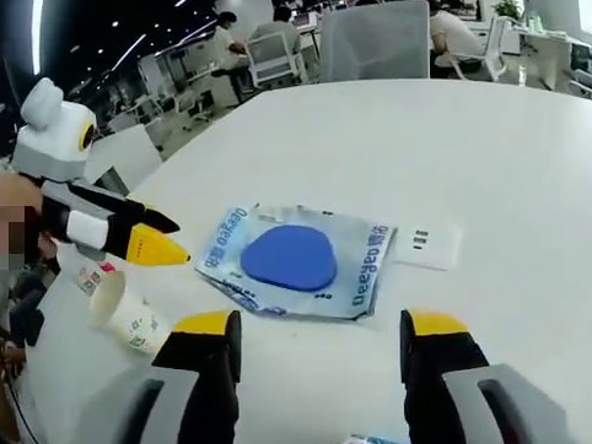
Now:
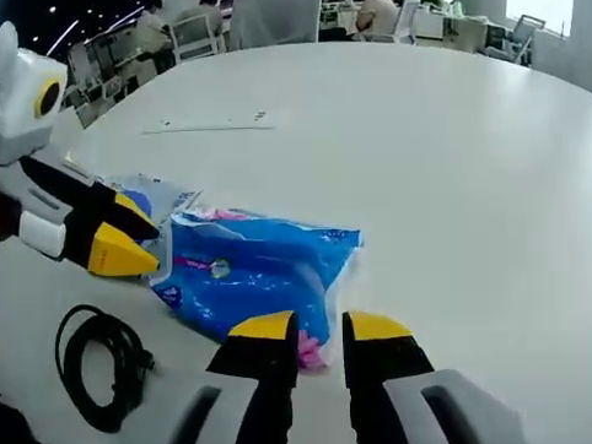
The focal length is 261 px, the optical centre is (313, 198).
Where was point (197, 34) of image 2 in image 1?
[274, 52]
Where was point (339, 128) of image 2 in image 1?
[524, 271]
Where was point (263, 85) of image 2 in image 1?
[395, 155]
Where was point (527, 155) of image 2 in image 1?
out of view
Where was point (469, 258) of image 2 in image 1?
out of view
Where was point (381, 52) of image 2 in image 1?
[510, 100]
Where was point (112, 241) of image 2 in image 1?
moved
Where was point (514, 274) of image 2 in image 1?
out of view
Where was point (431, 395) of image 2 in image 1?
on the gripper
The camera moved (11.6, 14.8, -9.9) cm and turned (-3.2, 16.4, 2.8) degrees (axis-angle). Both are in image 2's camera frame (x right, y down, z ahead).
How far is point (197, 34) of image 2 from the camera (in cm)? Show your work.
Same point in image 1: (274, 52)
Lens distortion: too large to triangulate
Depth by eye ≈ 228.5 cm
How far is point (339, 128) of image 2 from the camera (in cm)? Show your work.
Same point in image 1: (524, 271)
Lens distortion: too large to triangulate
Depth by eye ≈ 34.4 cm
